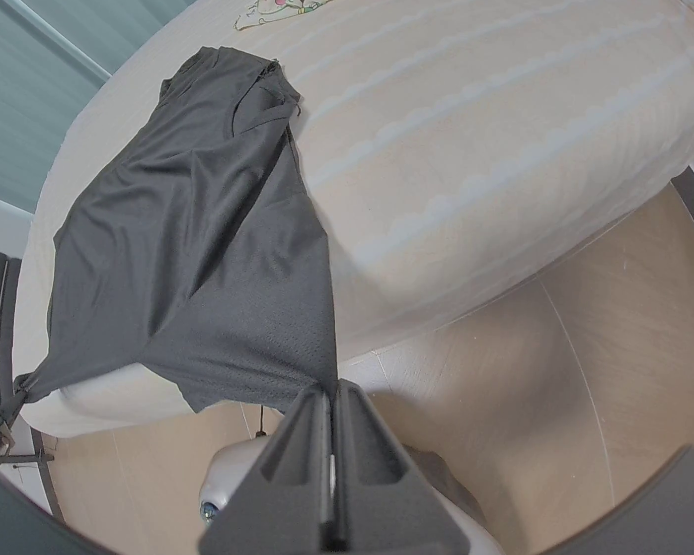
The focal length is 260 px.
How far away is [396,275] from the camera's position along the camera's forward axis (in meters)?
0.185

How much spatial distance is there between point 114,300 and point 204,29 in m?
0.677

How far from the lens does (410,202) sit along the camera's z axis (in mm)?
176

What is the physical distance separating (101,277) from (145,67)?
0.742 m

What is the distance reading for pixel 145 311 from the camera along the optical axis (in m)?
0.212

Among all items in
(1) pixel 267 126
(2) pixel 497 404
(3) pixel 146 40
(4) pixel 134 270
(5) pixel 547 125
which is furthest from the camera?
(3) pixel 146 40

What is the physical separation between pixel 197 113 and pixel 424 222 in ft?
1.111

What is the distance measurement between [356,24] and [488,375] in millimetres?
659

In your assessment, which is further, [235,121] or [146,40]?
[146,40]

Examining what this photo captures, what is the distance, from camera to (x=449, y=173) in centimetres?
17.2

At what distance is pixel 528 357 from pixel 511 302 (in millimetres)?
123

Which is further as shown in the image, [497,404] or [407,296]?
[497,404]

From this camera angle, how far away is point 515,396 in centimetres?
47.6

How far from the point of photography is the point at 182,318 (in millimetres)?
194

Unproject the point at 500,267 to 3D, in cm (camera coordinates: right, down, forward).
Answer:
(13.1, -0.7, 20.5)

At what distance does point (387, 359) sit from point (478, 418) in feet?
0.780

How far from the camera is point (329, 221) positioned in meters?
0.190

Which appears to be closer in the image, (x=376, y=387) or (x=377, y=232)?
(x=377, y=232)

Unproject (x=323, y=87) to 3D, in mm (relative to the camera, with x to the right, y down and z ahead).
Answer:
(-21, -199, 226)

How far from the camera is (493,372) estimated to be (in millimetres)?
504

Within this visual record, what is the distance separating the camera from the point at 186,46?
16.11 inches

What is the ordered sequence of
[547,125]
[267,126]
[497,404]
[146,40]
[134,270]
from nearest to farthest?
[547,125], [267,126], [134,270], [497,404], [146,40]

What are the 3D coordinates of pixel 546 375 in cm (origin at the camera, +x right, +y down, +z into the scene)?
(42.6, 21.6, 46.4)
